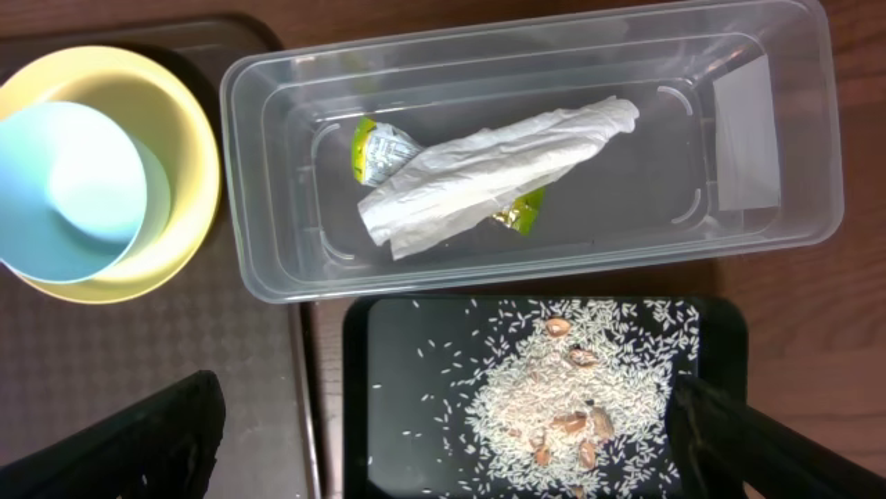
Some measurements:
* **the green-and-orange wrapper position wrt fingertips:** Left: 0.044 metres, up: 0.008 metres, forward: 0.240 metres.
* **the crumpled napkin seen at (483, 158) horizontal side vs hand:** Right.
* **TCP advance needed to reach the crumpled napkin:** 0.224 metres.
